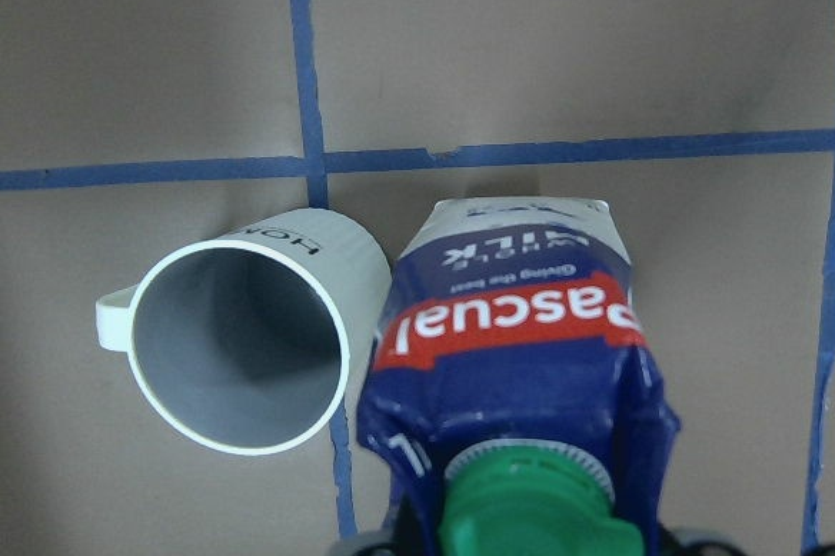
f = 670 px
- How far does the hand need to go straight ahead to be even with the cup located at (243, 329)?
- 16.4 centimeters
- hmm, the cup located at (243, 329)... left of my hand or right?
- Left
